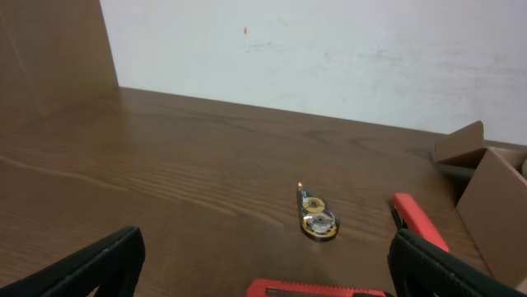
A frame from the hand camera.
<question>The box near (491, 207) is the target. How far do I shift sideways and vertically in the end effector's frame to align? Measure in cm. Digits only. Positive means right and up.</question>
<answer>[25.7, -12.0]</answer>
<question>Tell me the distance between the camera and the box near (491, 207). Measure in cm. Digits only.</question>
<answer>30.0</answer>
